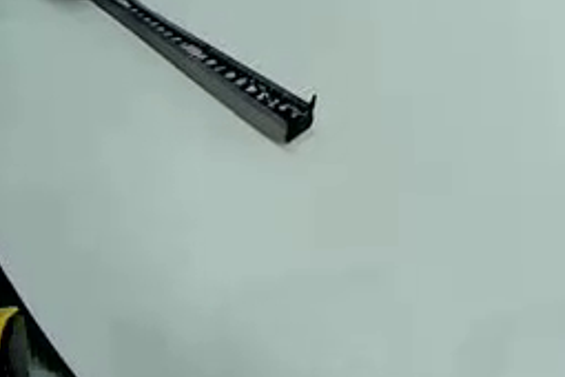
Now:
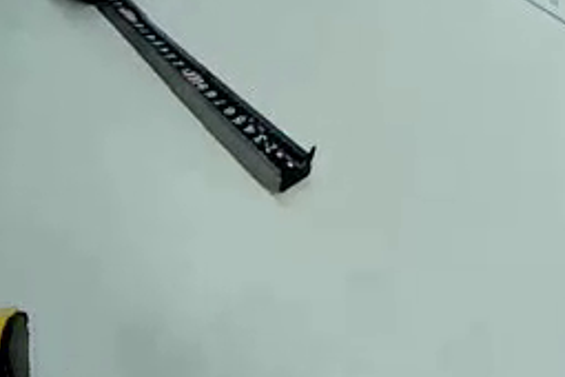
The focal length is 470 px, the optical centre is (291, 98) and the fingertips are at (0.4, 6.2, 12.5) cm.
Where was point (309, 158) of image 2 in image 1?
[310, 108]
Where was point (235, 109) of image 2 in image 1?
[236, 73]
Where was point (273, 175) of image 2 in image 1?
[278, 126]
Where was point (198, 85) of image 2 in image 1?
[197, 56]
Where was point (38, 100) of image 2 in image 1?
[42, 83]
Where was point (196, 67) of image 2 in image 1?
[193, 41]
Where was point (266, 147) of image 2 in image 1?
[269, 102]
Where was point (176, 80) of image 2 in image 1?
[174, 54]
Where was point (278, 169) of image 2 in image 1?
[282, 121]
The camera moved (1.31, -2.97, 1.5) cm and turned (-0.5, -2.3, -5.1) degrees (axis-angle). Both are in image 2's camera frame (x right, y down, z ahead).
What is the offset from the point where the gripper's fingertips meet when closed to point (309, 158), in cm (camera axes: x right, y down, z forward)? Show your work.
Same point in image 1: (310, 108)
Lens distortion: small
Without the rotation = (310, 108) rotated by (0.5, 2.3, 5.1) degrees = (328, 106)
Shift in y = 106 - 158 = -52 px
Pixels from centre = 106 - 98 = 8 px
Depth = (focal length · move down - pixels from centre · move ahead) / shift = (470 · (-2.97) - 8 · 1.5) / (-52) = (-1395.9 - 12) / (-52) = -1407.9 / (-52) = 27.1 cm
Right of the camera = (x - centre x) · depth / focal length = (309 - 291) · 27.1 / 470 = 1.0 cm
Down from the camera = (y - centre y) · depth / focal length = (158 - 98) · 27.1 / 470 = 3.5 cm
From the fingertips = (right, down, depth) - fingertips = (1.0, 3.5, 27.1) - (0.4, 6.2, 12.5) = (0.6, -2.7, 14.6) cm
Between the fingers? no
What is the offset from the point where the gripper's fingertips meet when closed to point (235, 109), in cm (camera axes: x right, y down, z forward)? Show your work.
Same point in image 1: (236, 73)
Lens distortion: small
Without the rotation = (236, 73) rotated by (0.5, 2.3, 5.1) degrees = (258, 65)
Shift in y = 65 - 109 = -44 px
Pixels from centre = 65 - 98 = -33 px
Depth = (focal length · move down - pixels from centre · move ahead) / shift = (470 · (-2.97) - (-33) · 1.5) / (-44) = (-1395.9 - (-49.5)) / (-44) = -1346.4 / (-44) = 30.6 cm
Right of the camera = (x - centre x) · depth / focal length = (235 - 291) · 30.6 / 470 = -3.6 cm
Down from the camera = (y - centre y) · depth / focal length = (109 - 98) · 30.6 / 470 = 0.7 cm
From the fingertips = (right, down, depth) - fingertips = (-3.6, 0.7, 30.6) - (0.4, 6.2, 12.5) = (-4.0, -5.5, 18.1) cm
Between the fingers? no
